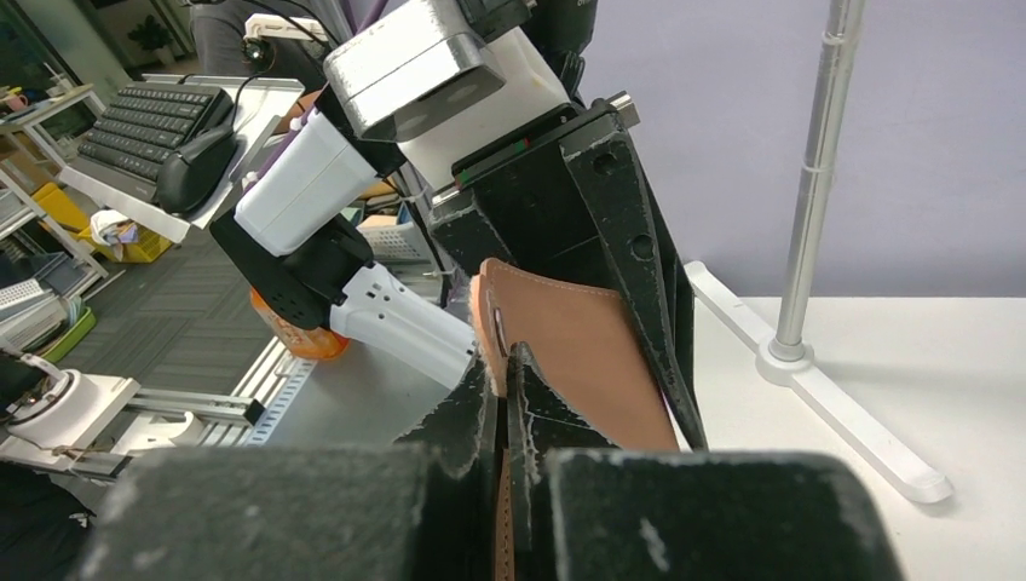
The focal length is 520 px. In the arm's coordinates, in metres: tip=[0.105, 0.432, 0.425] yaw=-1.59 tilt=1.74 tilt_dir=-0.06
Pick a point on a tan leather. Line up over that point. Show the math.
Tan leather: at (560, 315)
Spot straight below the gripper: below the picture
Gap right in the picture ≈ 0.017 m
Gap up in the picture ≈ 0.019 m
Picture right, in the arm's axes = (cos(yaw), sin(yaw)) = (cos(-1.59), sin(-1.59)) = (-0.019, -1.000)
Picture up, in the arm's axes = (-sin(yaw), cos(yaw)) = (1.000, -0.019)
Move = gap right × picture right + gap up × picture up = 0.017 × (-0.019, -1.000) + 0.019 × (1.000, -0.019) = (0.019, -0.017) m
Goal = tip + move = (0.105, 0.432) + (0.019, -0.017) = (0.124, 0.415) m
Length of the move = √(0.019² + (-0.017)²) = 0.025 m
Lined up already (within 0.02 m)? 0.025 ≥ 0.02, so no
